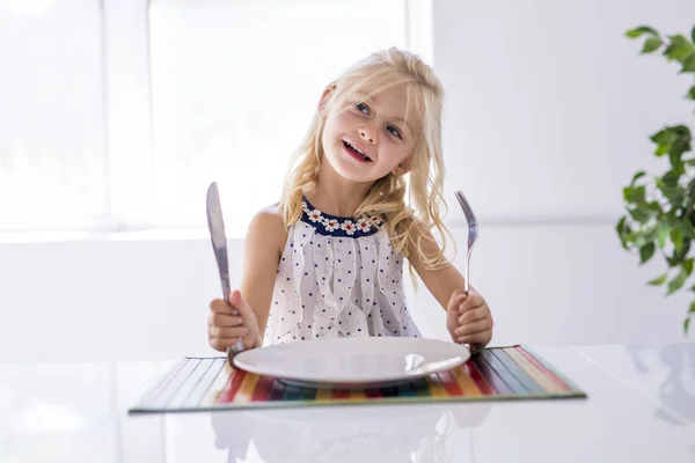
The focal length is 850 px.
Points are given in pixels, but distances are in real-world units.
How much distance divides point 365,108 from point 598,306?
4.07 ft

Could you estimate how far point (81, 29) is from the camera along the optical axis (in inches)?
108

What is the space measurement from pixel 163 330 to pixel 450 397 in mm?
1798

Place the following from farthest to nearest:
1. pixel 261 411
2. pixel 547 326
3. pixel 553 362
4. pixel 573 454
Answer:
pixel 547 326, pixel 553 362, pixel 261 411, pixel 573 454

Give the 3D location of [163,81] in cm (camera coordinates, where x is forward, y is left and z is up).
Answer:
(279, 61, 50)

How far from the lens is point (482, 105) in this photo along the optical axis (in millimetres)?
2463

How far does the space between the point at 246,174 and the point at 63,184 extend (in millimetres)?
611

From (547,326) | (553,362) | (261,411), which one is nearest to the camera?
(261,411)

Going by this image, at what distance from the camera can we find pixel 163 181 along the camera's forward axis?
9.28 ft

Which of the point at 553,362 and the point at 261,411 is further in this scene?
the point at 553,362

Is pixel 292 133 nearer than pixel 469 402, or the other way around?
pixel 469 402

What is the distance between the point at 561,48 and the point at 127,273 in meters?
1.42

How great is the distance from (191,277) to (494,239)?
880 mm

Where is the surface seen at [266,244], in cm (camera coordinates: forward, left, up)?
(156, 15, -2)

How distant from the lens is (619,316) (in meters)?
2.46

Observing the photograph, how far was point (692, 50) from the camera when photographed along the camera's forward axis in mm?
658

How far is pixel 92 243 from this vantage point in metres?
2.46

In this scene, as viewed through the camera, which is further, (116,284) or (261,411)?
(116,284)

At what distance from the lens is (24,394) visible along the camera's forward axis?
88 centimetres

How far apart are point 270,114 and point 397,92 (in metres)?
1.33

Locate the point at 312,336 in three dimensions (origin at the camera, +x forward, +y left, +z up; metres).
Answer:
(1.53, 0.06, -0.19)

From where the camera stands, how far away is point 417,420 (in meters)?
0.69

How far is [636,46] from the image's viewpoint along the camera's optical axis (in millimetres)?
2459
